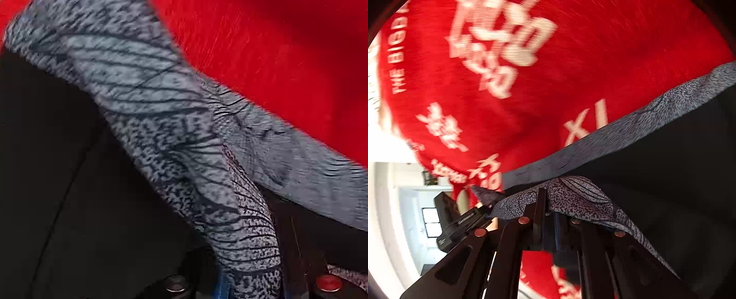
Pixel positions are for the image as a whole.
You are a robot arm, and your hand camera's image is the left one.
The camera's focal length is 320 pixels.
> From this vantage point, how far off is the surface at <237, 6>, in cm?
The surface at <237, 6> sits about 19.0cm away.
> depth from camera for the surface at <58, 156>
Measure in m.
Roughly 0.136m from the viewpoint.
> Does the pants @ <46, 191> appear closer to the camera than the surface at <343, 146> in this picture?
Yes.
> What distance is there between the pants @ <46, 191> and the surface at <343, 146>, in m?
0.191m
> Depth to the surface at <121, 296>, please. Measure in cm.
About 12.9cm from the camera.
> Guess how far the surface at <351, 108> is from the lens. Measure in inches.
Roughly 8.4in.
